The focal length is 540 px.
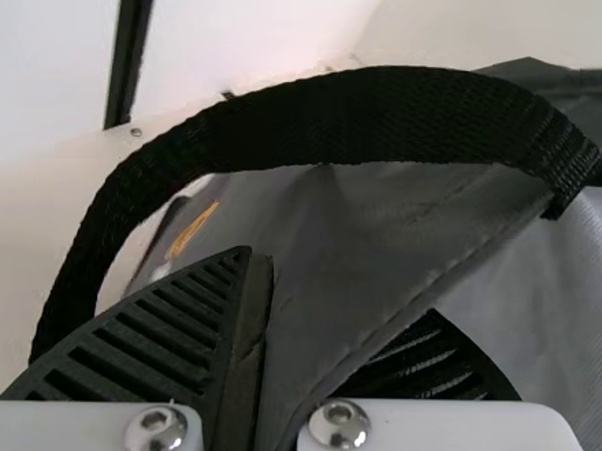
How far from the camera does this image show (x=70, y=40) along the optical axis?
545 millimetres

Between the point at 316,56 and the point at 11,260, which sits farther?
the point at 316,56

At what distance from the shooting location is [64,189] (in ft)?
2.061

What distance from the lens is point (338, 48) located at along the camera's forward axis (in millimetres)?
956

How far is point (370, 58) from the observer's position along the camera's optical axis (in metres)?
0.980

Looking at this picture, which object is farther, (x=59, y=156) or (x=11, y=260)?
(x=59, y=156)

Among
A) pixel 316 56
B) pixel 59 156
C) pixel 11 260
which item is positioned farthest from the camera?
pixel 316 56

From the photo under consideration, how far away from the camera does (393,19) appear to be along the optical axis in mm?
919

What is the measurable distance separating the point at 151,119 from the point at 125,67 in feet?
0.378

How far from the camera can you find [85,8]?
52.7cm

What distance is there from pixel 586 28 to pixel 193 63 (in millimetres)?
543

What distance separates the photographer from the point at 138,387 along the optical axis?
0.084 meters

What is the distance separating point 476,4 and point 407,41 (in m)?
0.137

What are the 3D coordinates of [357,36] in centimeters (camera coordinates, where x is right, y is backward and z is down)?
(10.4, -96.8, -34.7)

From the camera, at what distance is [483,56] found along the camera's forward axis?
82.8cm

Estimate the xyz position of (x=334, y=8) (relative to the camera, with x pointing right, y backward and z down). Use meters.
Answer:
(0.054, -0.845, -0.347)

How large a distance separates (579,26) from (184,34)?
0.539 m

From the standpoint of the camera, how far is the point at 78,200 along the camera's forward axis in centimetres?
62.7

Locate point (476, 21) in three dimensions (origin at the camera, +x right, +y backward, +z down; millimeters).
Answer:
(276, -821, -321)

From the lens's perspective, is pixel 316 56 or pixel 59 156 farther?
pixel 316 56

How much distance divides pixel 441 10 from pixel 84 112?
22.66 inches

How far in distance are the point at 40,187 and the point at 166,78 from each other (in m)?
0.207

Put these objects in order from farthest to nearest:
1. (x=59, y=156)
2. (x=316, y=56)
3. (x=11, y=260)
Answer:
(x=316, y=56), (x=59, y=156), (x=11, y=260)
